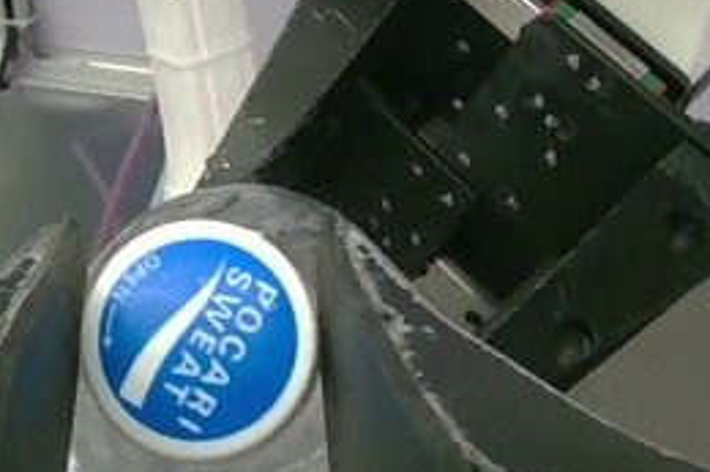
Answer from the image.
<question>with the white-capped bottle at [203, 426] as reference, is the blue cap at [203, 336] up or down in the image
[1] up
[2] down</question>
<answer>1</answer>
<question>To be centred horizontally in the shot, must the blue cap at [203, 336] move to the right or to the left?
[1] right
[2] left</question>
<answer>1</answer>
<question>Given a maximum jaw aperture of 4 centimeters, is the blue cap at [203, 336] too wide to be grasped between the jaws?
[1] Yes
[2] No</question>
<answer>2</answer>
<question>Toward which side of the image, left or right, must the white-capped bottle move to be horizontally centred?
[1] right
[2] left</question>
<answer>1</answer>
